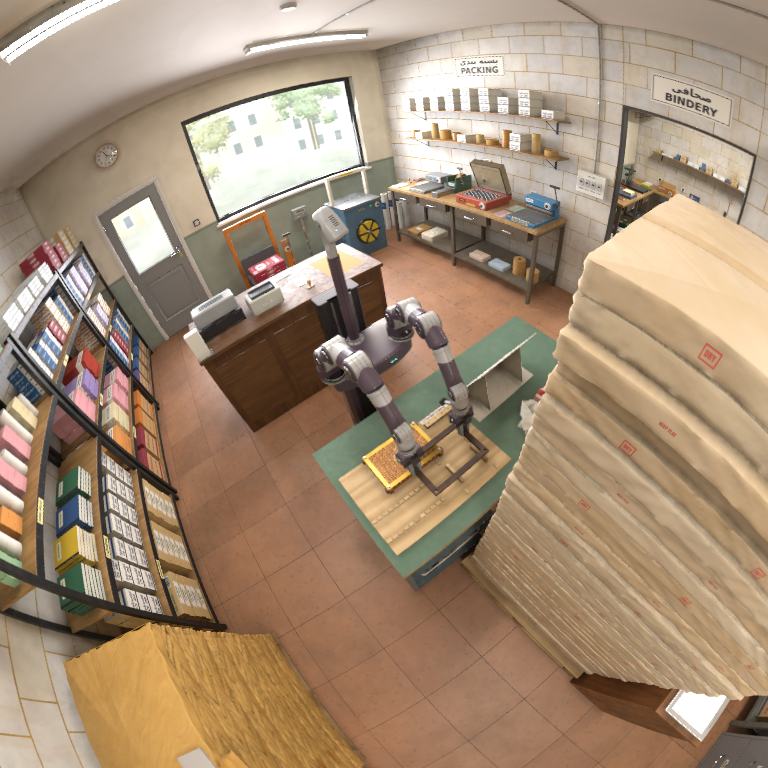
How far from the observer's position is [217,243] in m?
3.630

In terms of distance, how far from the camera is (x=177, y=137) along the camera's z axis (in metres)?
2.488

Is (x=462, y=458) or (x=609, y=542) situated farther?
(x=462, y=458)

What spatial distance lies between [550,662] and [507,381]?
5.503ft

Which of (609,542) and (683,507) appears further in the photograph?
(609,542)

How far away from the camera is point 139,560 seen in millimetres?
1340

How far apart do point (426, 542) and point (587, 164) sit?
10.923 feet

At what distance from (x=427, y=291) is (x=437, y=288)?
0.415ft

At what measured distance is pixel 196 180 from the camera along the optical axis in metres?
2.968

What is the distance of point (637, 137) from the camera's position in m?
3.567

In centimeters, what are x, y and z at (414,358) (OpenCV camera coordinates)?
(27.2, -22.8, 292.9)

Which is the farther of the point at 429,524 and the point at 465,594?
the point at 465,594

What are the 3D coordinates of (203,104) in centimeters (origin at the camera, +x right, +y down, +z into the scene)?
(-207.3, -320.9, 240.2)

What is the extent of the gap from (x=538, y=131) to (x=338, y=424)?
341.3 cm

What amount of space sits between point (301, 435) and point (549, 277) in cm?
321.5

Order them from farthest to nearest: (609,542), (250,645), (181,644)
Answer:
(250,645) → (181,644) → (609,542)

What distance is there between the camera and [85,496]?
1.222m

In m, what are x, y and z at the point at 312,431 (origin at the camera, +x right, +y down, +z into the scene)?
(-0.570, 0.379, 2.568)

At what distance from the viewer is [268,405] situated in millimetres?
2558

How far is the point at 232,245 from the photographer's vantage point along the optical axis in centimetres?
362.2

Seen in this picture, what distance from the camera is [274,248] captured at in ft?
13.017

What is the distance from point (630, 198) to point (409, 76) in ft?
11.268

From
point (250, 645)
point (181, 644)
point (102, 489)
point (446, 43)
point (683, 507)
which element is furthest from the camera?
point (446, 43)
